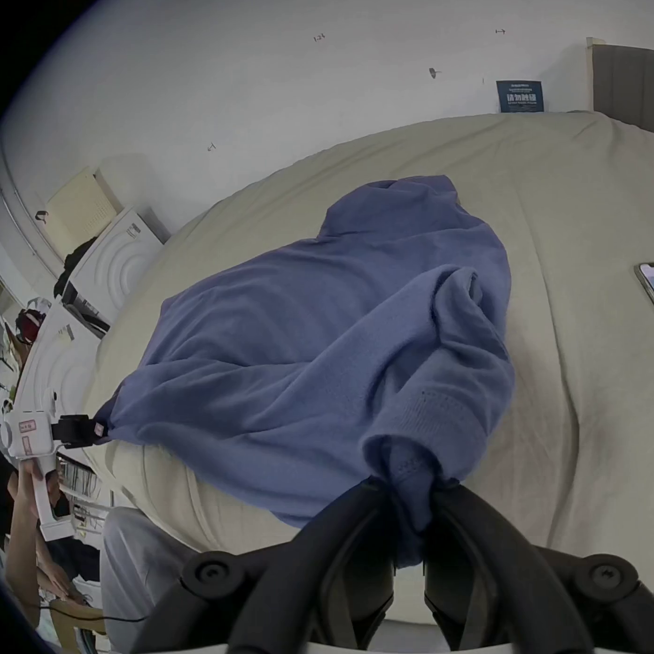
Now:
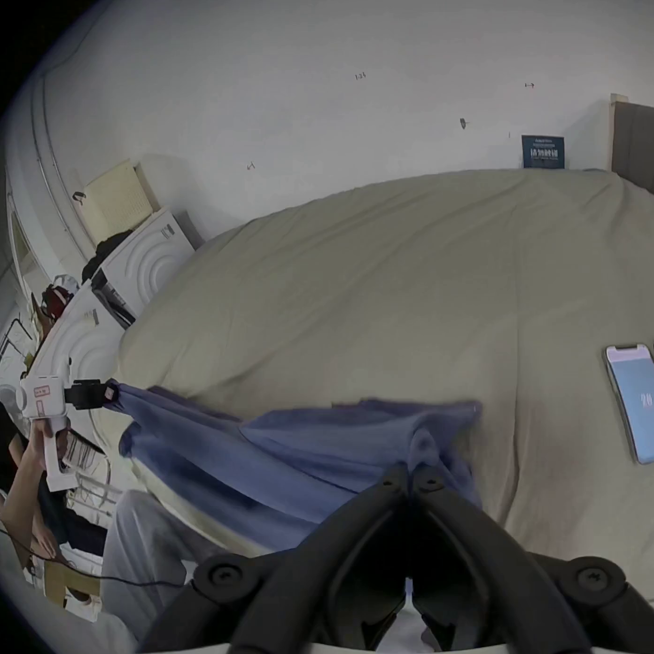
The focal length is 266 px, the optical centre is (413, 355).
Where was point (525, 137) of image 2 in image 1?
[499, 83]
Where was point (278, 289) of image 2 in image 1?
[245, 253]
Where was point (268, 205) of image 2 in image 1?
[233, 184]
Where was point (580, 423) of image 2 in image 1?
[633, 349]
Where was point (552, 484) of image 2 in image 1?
[620, 429]
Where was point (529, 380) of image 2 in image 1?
[564, 303]
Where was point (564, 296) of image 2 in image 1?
[579, 214]
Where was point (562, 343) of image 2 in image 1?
[590, 261]
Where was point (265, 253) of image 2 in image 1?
[231, 225]
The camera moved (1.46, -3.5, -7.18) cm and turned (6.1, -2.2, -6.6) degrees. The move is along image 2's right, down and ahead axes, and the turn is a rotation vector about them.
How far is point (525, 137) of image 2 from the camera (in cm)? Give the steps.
Same point in image 1: (499, 83)
Lens distortion: too large to triangulate
Depth by eye ≈ 75.2 cm
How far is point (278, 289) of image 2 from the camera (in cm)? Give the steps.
Same point in image 1: (245, 253)
Lens distortion: too large to triangulate
Depth by eye ≈ 50.2 cm
